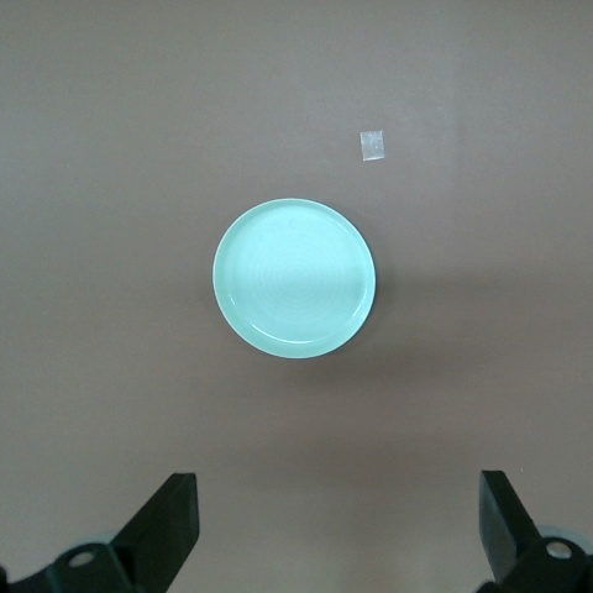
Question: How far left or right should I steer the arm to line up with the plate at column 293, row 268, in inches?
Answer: 3.1 inches to the left

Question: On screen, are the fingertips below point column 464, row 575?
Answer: no

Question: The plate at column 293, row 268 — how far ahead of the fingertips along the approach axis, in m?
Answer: 0.399 metres

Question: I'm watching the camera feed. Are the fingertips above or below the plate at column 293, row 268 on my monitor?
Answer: below

